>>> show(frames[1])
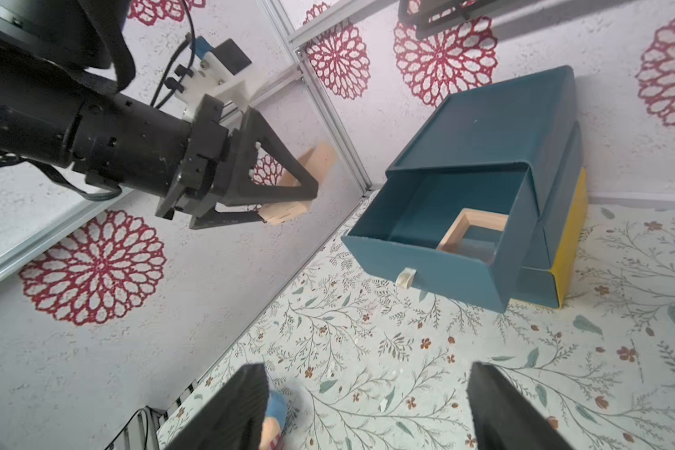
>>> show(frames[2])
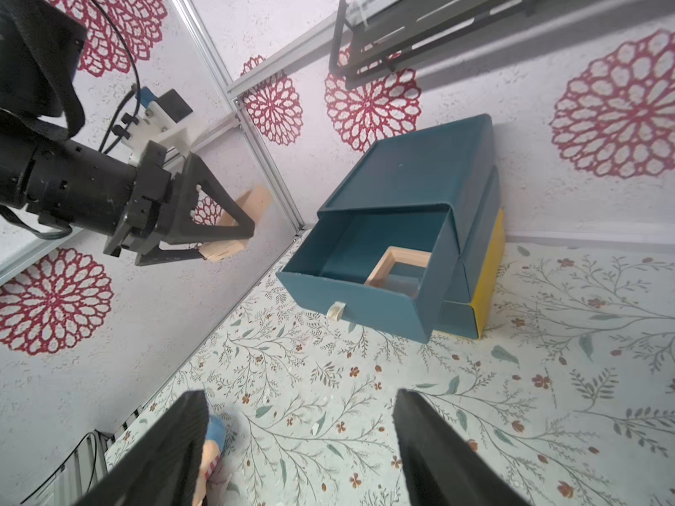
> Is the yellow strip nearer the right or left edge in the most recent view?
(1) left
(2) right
2
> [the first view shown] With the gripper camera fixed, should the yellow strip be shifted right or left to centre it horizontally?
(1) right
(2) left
2
